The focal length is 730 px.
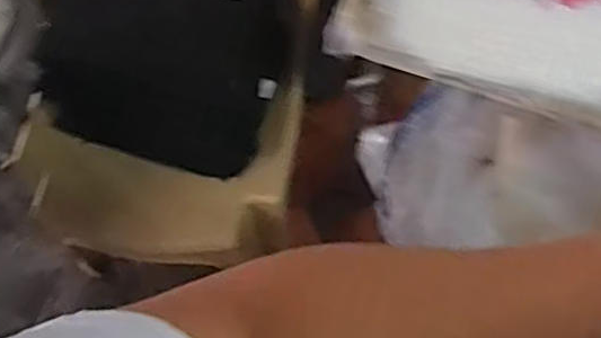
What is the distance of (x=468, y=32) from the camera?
76.6 centimetres

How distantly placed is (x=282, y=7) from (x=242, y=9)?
5.2 cm

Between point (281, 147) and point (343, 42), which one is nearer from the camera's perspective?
point (343, 42)

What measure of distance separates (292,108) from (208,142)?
0.493ft

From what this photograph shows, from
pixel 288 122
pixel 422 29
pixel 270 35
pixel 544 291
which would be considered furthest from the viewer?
pixel 288 122

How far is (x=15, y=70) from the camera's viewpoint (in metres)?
1.028

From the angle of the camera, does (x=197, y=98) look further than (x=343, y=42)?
Yes

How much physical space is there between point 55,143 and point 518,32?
658 mm

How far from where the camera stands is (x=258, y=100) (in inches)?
39.57

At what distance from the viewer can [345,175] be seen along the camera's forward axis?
149.1 cm

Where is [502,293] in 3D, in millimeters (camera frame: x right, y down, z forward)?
(96, 59, 355)

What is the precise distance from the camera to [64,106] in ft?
3.168

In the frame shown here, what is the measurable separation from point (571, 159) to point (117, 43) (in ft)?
2.006

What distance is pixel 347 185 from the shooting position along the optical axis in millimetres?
1495

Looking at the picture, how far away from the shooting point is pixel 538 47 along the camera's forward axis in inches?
29.94

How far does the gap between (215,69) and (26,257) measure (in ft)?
2.769

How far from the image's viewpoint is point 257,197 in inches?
42.10

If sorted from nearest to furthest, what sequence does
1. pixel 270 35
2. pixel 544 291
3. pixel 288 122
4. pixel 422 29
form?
pixel 544 291, pixel 422 29, pixel 270 35, pixel 288 122

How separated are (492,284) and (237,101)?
0.668m

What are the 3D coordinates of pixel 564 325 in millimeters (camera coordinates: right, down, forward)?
(123, 73, 352)

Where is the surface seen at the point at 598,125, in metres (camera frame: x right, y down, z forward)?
(0.302, -0.045, 0.754)

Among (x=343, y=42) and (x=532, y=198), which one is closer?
(x=343, y=42)

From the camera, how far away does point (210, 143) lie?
991mm
